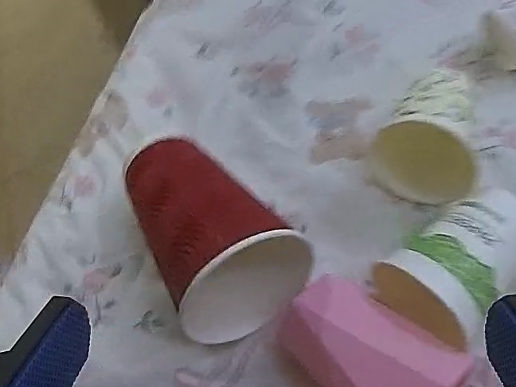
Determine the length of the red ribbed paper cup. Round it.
13 cm

